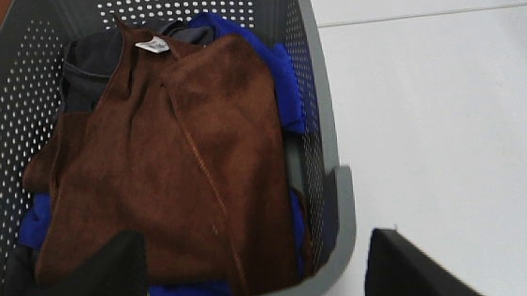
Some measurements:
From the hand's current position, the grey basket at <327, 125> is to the right.
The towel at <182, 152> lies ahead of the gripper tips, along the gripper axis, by 24.7 centimetres.
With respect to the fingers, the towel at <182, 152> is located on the left.
